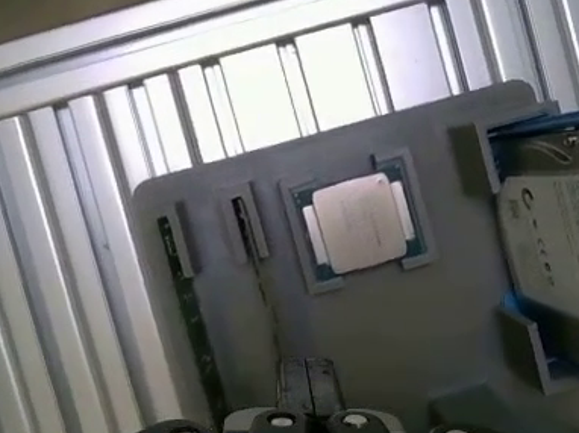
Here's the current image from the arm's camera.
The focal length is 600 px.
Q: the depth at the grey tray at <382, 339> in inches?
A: 12.0
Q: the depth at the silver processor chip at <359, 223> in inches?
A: 11.3
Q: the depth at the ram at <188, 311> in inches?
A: 11.1
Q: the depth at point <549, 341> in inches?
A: 11.0
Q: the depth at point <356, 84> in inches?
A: 12.0
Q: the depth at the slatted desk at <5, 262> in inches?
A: 12.1
